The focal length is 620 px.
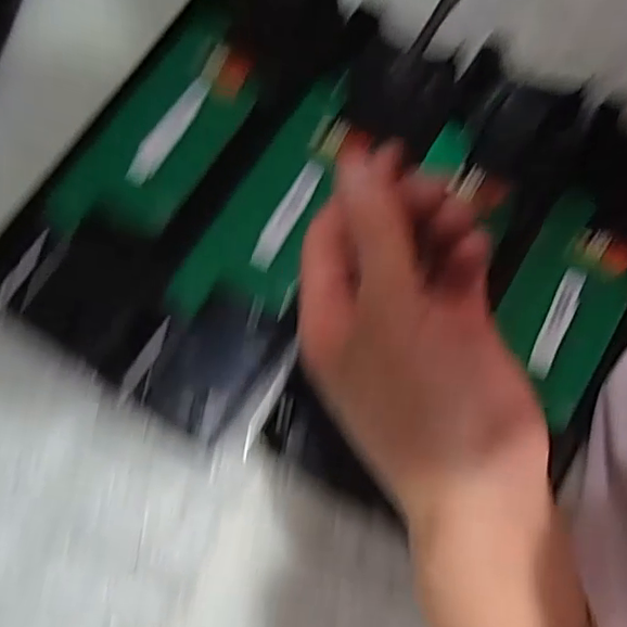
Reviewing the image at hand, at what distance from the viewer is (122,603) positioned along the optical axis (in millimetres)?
277

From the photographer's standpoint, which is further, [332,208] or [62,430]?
[62,430]

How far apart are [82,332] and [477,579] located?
0.208 meters

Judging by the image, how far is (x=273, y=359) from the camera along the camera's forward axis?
11.71 inches

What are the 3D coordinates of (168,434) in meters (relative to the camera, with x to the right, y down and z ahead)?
(-0.069, 0.058, 0.289)

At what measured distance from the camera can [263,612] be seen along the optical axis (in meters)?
0.277

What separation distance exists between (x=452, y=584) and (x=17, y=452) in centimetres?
21.5

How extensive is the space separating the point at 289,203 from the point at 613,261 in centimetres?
16.1

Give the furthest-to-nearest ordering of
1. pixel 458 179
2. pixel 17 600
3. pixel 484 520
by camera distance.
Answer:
1. pixel 458 179
2. pixel 17 600
3. pixel 484 520

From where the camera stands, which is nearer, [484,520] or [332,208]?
[484,520]

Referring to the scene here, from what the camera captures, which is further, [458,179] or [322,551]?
[458,179]

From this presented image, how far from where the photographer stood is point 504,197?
0.327 m

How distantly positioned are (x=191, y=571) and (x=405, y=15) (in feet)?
1.011

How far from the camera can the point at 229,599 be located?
278 millimetres

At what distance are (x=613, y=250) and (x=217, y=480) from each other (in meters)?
0.221

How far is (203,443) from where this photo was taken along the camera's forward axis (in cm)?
28.7

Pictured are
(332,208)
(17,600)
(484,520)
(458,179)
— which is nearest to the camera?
(484,520)

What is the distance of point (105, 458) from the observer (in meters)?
0.290

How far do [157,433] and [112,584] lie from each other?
0.244 feet

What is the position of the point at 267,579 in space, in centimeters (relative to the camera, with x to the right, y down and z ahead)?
(-2.2, 12.5, 28.0)

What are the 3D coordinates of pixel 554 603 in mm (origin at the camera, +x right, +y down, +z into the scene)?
(76, 91, 188)

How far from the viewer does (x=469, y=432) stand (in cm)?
18.7

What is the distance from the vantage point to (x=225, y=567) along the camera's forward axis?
280 millimetres
